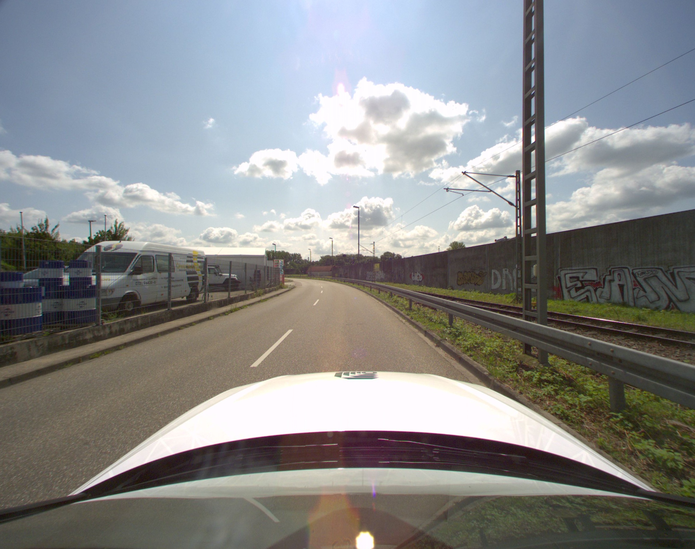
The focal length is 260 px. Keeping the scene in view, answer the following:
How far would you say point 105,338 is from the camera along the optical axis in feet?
20.4

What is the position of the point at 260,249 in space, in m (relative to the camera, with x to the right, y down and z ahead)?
(-8.64, -2.15, 24.46)

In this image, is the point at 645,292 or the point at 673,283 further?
the point at 645,292

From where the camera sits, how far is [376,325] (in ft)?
24.3

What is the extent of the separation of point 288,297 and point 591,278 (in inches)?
672

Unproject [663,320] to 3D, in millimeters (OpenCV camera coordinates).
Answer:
(10142, 1518, 8472)

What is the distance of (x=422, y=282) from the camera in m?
33.2

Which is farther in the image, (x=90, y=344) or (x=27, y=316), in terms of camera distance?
(x=90, y=344)

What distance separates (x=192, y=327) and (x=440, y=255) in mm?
25662

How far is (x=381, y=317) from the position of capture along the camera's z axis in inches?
345

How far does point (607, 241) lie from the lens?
12835mm

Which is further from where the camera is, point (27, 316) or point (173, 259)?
point (173, 259)

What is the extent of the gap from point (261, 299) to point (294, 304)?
4.05m

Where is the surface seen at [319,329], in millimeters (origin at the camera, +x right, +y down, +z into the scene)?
(-893, 1518, 7018)

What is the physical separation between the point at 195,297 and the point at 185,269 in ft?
4.50

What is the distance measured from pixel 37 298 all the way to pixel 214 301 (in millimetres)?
6621

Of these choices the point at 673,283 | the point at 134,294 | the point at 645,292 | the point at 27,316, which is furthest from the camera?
the point at 645,292

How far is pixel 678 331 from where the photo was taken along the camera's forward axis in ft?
23.4

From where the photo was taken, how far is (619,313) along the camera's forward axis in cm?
976

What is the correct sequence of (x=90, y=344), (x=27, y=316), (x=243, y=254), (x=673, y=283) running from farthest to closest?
(x=243, y=254), (x=673, y=283), (x=90, y=344), (x=27, y=316)

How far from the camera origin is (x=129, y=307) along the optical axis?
26.4 ft

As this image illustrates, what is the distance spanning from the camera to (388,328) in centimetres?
687

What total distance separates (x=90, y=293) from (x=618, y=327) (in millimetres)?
14769
